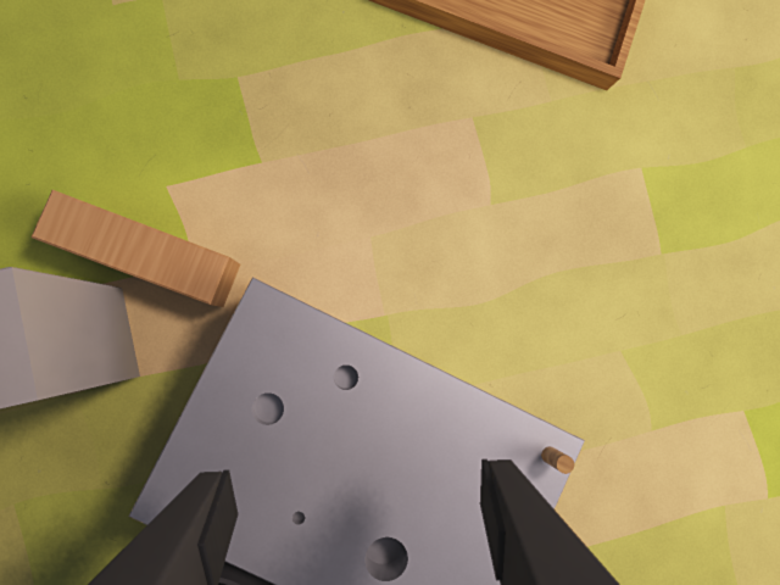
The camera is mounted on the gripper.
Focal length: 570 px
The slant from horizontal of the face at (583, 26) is 0°.
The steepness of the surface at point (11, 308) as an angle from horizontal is 0°.
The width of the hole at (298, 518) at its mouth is 0.4 centimetres.
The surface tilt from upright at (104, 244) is 90°.
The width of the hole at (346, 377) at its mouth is 0.9 centimetres.
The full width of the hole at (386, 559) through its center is 1.5 centimetres.
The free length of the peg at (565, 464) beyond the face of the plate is 1.5 centimetres.
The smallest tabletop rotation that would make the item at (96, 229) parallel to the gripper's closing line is 23°.
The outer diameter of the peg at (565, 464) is 0.6 centimetres.
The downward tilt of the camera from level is 84°.
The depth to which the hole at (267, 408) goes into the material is 0.6 centimetres.
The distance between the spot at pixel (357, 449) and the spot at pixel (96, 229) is 13.1 centimetres.
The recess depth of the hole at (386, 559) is 1.5 centimetres.
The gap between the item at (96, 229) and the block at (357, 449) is 1.4 centimetres.
